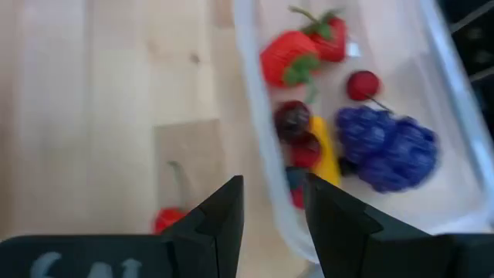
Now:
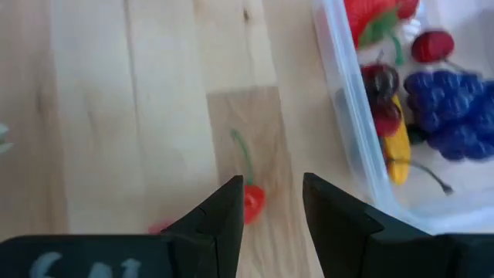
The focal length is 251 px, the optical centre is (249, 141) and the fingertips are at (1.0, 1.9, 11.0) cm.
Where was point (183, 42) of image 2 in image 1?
[136, 79]
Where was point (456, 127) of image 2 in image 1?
[372, 159]
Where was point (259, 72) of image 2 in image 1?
[204, 108]
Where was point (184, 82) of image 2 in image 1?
[133, 115]
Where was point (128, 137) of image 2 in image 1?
[76, 165]
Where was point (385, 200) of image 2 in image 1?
[292, 233]
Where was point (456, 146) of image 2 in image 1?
[376, 177]
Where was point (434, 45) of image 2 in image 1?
[361, 84]
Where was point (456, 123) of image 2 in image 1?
[372, 155]
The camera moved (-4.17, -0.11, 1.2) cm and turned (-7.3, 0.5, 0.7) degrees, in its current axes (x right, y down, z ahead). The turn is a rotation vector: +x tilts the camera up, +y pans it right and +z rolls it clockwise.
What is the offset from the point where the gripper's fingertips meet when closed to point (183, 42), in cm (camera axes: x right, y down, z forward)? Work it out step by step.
Match in image 1: (136, 79)
Lens distortion: small
Corrected for the turn = (136, 79) rotated by (7.3, -0.5, -0.7) degrees = (128, 45)
Shift in x = 128 - 183 = -55 px
Pixels from centre = 128 - 249 = -121 px
Depth = (focal length · move right - pixels from centre · move ahead) / shift = (251 · (-4.17) - (-121) · 1.2) / (-55) = (-1046.67 - (-145.2)) / (-55) = -901.47 / (-55) = 16.4 cm
Right of the camera = (x - centre x) · depth / focal length = (183 - 249) · 16.4 / 251 = -4.3 cm
Down from the camera = (y - centre y) · depth / focal length = (42 - 141) · 16.4 / 251 = -6.5 cm
Offset = (right, down, depth) - fingertips = (-4.3, -6.5, 16.4) - (1.0, 1.9, 11.0) = (-5.3, -8.4, 5.4) cm
Between the fingers? no
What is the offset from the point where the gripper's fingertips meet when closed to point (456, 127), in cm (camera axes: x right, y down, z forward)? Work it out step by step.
Match in image 1: (372, 159)
Lens distortion: small
Corrected for the turn = (372, 159) rotated by (7.3, -0.5, -0.7) degrees = (369, 125)
Shift in x = 369 - 456 = -87 px
Pixels from centre = 369 - 249 = 120 px
Depth = (focal length · move right - pixels from centre · move ahead) / shift = (251 · (-4.17) - 120 · 1.2) / (-87) = (-1046.67 - 144) / (-87) = -1190.67 / (-87) = 13.7 cm
Right of the camera ≈ 11.5 cm
Down from the camera ≈ -0.8 cm
Offset = (right, down, depth) - fingertips = (11.5, -0.8, 13.7) - (1.0, 1.9, 11.0) = (10.5, -2.7, 2.7) cm
Between the fingers? no
